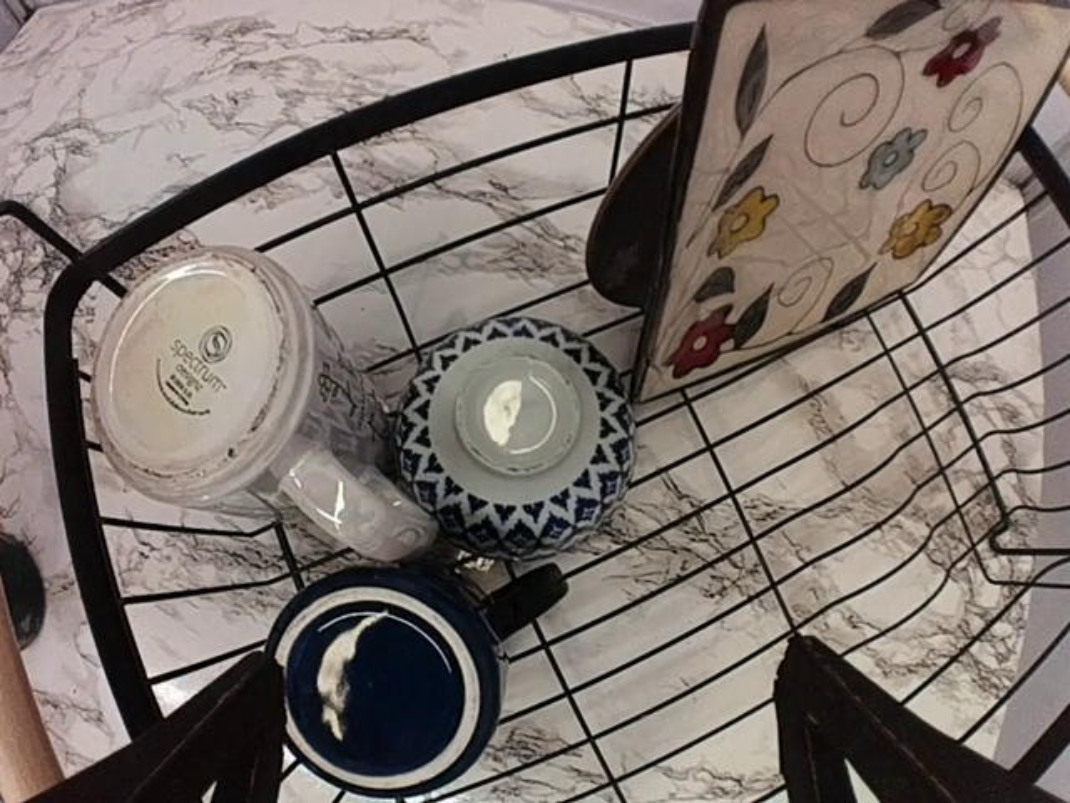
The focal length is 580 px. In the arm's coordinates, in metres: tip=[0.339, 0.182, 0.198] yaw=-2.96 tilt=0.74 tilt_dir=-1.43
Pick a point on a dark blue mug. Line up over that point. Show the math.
Dark blue mug: at (388, 653)
Spot straight below the gripper: (511, 608)
Offset right in the image ≈ -0.041 m
Offset up in the image ≈ -0.007 m
Image right, in the arm's axes = (cos(yaw), sin(yaw)) = (cos(-2.96), sin(-2.96)) = (-0.984, -0.181)
Image up, in the arm's axes = (-sin(yaw), cos(yaw)) = (0.181, -0.984)
Move = offset right · image right + offset up · image up = -0.041 · (-0.984, -0.181) + (-0.007) · (0.181, -0.984) = (0.039, 0.014) m
Goal = tip + move = (0.339, 0.182) + (0.039, 0.014) = (0.378, 0.196) m
Length of the move = √(0.039² + 0.014²) = 0.041 m
Lined up to begin with (within 0.02 m)? 0.041 ≥ 0.02, so no
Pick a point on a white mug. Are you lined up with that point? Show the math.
White mug: at (236, 409)
Spot straight below the gripper: (511, 608)
Offset right in the image ≈ -0.081 m
Offset up in the image ≈ 0.066 m
Image right, in the arm's axes = (cos(yaw), sin(yaw)) = (cos(-2.96), sin(-2.96)) = (-0.984, -0.181)
Image up, in the arm's axes = (-sin(yaw), cos(yaw)) = (0.181, -0.984)
Move = offset right · image right + offset up · image up = -0.081 · (-0.984, -0.181) + 0.066 · (0.181, -0.984) = (0.092, -0.050) m
Goal = tip + move = (0.339, 0.182) + (0.092, -0.050) = (0.431, 0.132) m
Length of the move = √(0.092² + (-0.050)²) = 0.105 m
Lined up (within 0.02 m)? 0.105 ≥ 0.02, so no
